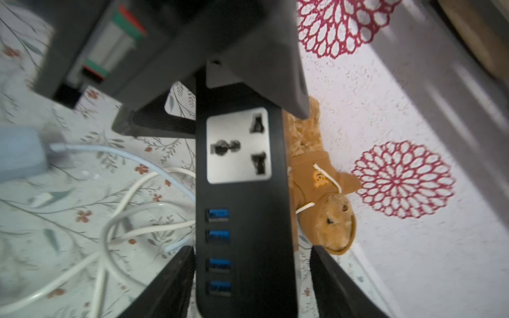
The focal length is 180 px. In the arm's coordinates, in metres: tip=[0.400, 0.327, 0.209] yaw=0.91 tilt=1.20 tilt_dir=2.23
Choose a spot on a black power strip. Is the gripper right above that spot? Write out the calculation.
Black power strip: at (242, 193)
Spot straight below the gripper: (253, 257)
Gap right in the picture ≈ -0.019 m
Gap up in the picture ≈ 0.022 m
Picture right, in the arm's axes = (cos(yaw), sin(yaw)) = (cos(0.91), sin(0.91)) = (0.614, 0.790)
Picture up, in the arm's axes = (-sin(yaw), cos(yaw)) = (-0.790, 0.614)
Move = gap right * picture right + gap up * picture up = -0.019 * (0.614, 0.790) + 0.022 * (-0.790, 0.614) = (-0.029, -0.002) m
Goal = tip + move = (0.400, 0.327) + (-0.029, -0.002) = (0.371, 0.325) m
Distance to move = sqrt((-0.029)^2 + (-0.002)^2) = 0.029 m
Lined up (within 0.02 m)? 0.029 >= 0.02, so no
